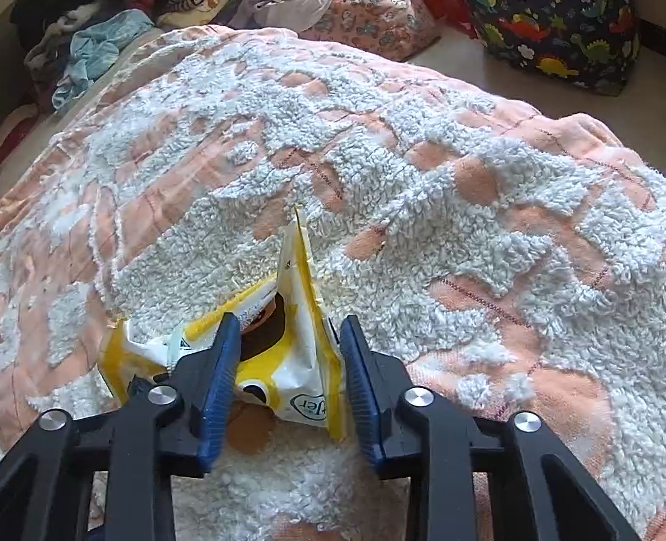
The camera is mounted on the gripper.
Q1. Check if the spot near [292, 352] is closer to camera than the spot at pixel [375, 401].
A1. no

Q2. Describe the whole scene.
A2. A black gripper with blue-edged fingers is reaching toward a crumpled yellow and white packet on a fluffy white and peach blanket. Behind the blanket are piles of clothes or fabric, and a dark bag-like item with colorful dinosaur prints sits at the top right.

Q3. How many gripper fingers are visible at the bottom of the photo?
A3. There are two gripper fingers.

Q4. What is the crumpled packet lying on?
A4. A fuzzy, textured blanket

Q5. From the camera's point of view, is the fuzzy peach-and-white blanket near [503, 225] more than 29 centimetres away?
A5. no

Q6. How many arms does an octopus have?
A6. Eight

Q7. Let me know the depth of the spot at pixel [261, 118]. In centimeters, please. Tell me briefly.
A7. 19.3 centimetres.

